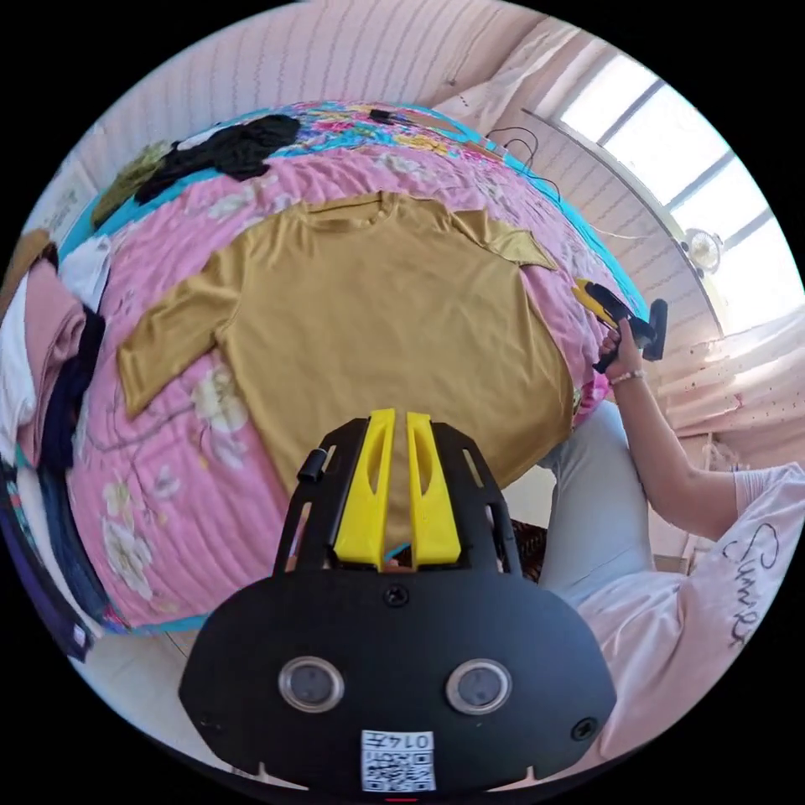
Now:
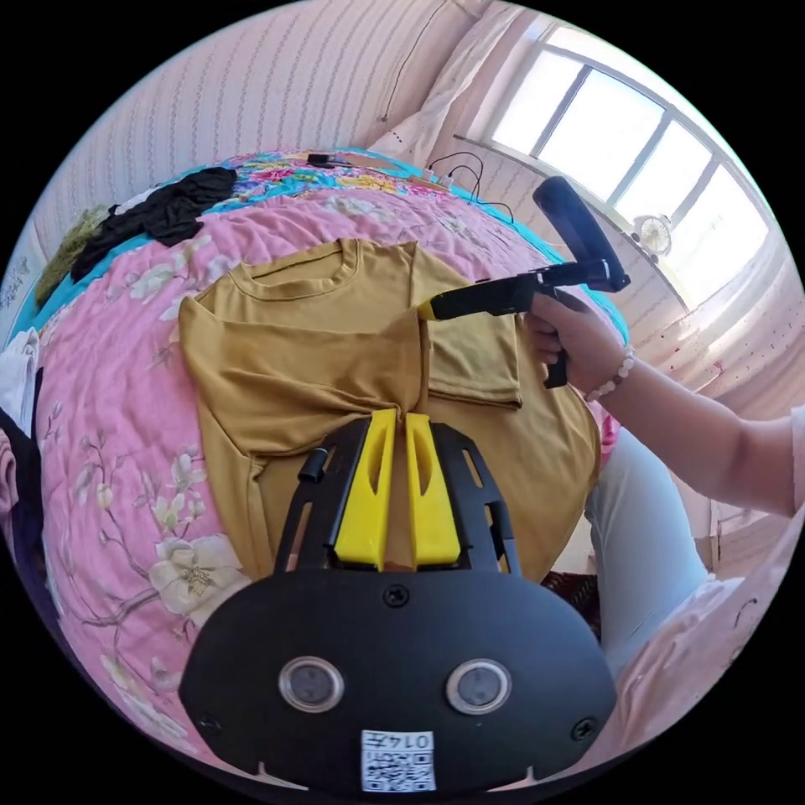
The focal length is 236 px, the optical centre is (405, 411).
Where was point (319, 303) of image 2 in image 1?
[356, 235]
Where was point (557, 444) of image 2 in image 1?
[519, 374]
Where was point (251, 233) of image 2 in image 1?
[311, 178]
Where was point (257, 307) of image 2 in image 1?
[309, 234]
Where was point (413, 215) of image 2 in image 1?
[454, 177]
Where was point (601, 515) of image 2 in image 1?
[565, 466]
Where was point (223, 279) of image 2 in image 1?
[286, 211]
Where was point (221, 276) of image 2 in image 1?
[284, 208]
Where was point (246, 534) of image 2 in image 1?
[274, 364]
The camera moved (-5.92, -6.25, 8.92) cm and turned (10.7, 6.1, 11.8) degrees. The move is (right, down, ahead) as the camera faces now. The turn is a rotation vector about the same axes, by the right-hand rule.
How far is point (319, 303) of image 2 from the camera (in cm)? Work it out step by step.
Same point in image 1: (356, 235)
Lens distortion: too large to triangulate
Estimated depth ≈ 24.4 cm
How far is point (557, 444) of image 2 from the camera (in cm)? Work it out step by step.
Same point in image 1: (519, 374)
Lens distortion: too large to triangulate
Estimated depth ≈ 24.7 cm
